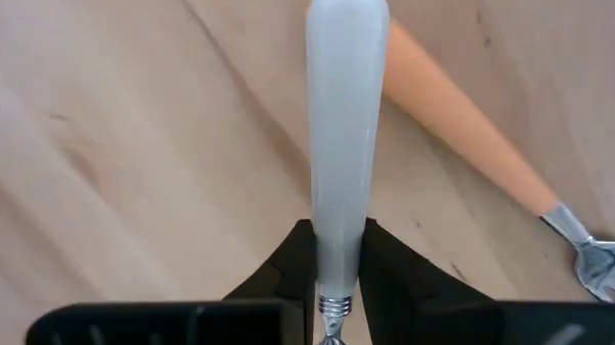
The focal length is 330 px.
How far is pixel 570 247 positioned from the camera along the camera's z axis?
13.1 centimetres

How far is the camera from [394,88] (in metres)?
0.116

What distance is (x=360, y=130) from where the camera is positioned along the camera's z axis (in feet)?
0.250

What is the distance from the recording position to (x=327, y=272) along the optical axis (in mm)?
99

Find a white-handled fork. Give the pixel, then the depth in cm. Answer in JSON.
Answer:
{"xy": [342, 174], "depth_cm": 8.2}

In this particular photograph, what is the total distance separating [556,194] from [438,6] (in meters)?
0.083

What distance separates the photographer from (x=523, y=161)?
11.8cm

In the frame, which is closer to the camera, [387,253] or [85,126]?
[387,253]

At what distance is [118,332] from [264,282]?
0.105 ft

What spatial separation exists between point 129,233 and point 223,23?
11.0cm

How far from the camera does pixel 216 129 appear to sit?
0.453 feet

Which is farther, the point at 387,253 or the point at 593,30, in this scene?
the point at 593,30

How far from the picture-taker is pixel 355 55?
0.068m

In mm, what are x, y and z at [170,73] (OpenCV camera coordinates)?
(-55, -40, 134)

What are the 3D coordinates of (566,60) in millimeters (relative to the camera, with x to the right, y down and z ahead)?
(88, -38, 111)

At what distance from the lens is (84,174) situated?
155 mm

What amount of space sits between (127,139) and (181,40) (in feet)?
0.166

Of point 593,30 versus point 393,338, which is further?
point 593,30
